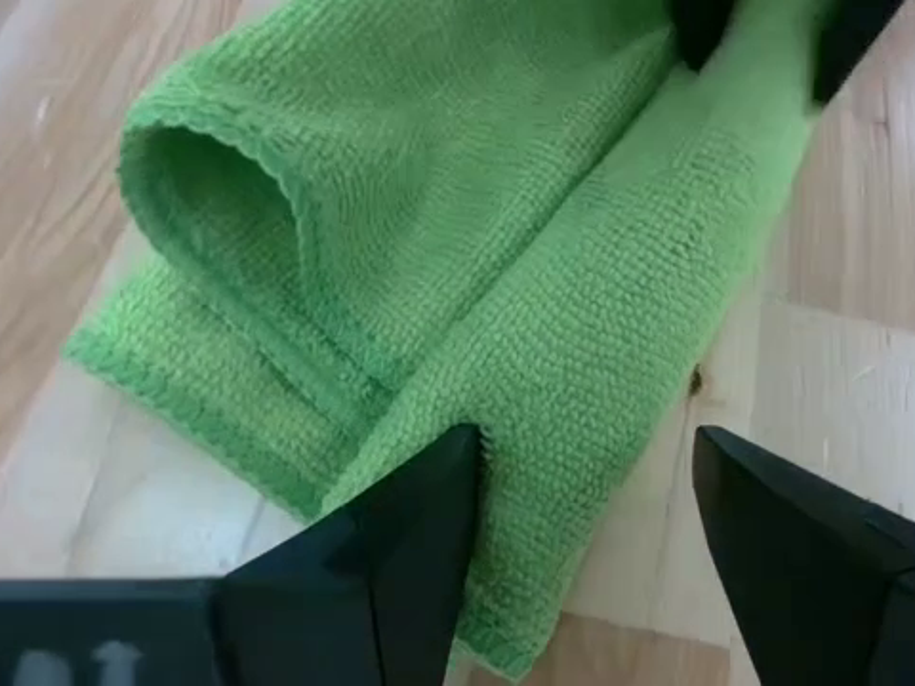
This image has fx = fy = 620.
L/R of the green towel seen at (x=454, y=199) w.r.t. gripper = Left
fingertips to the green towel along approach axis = 40 millimetres
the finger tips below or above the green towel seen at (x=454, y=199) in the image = Below
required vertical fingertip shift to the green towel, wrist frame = Up: 40 millimetres
